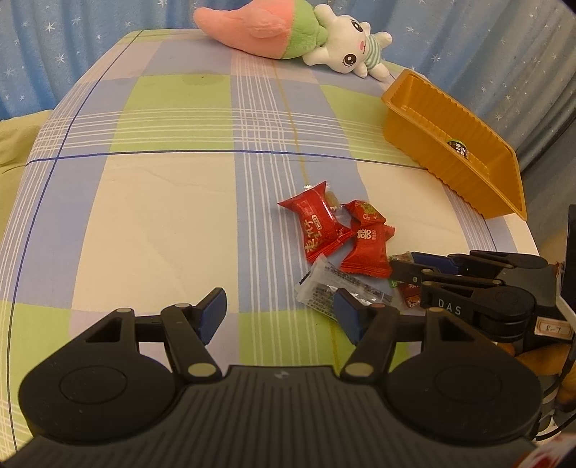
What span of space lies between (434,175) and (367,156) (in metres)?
0.118

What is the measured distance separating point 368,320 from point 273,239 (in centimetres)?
15.5

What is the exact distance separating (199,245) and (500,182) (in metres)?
0.489

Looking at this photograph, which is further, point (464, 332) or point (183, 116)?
point (183, 116)

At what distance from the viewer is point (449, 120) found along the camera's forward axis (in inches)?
16.03

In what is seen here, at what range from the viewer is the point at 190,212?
0.789 feet

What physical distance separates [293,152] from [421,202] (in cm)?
17.7

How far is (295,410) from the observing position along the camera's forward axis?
4.7 centimetres

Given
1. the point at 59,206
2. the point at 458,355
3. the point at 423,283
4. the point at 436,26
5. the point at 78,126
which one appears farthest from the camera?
the point at 436,26

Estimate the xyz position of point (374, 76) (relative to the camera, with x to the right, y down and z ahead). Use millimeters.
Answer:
(197, -319, 475)

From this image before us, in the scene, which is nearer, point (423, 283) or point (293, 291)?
point (423, 283)

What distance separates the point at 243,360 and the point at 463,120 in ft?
1.712

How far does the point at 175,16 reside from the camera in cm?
47.0

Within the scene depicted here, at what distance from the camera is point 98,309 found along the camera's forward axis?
177 millimetres

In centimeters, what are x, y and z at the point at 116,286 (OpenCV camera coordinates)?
(-13.7, 4.9, 19.1)

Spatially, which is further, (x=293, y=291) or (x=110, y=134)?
(x=110, y=134)

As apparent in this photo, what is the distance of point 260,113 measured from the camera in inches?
13.05

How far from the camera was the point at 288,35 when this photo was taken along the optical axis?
35.3 centimetres

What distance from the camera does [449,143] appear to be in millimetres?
381

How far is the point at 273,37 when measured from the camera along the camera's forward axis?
14.07 inches

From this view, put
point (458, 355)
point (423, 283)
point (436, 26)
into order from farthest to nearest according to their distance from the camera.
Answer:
1. point (436, 26)
2. point (423, 283)
3. point (458, 355)

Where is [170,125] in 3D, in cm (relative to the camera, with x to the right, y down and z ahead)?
(-13.4, -12.5, 29.1)

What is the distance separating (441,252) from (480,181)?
12.1 centimetres
